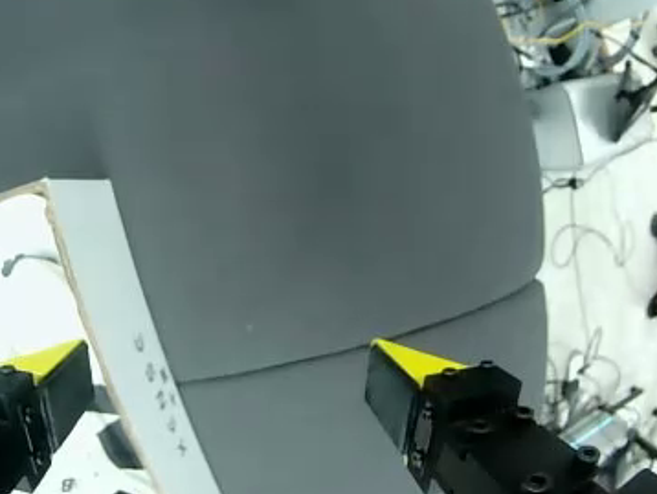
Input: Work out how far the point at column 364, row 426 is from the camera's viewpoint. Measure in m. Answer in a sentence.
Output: It's about 0.355 m away.
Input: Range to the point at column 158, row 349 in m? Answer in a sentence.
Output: The camera is 0.302 m from the point at column 158, row 349.
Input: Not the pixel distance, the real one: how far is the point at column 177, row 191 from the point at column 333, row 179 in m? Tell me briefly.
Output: Somewhere around 0.127 m.
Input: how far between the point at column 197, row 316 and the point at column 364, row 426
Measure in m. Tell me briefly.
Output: Around 0.195 m.
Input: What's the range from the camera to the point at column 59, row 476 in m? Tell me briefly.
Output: Roughly 0.219 m.
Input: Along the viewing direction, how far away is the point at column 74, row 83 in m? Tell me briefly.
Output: 0.260 m from the camera.
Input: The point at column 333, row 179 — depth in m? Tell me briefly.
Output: 0.309 m or so.
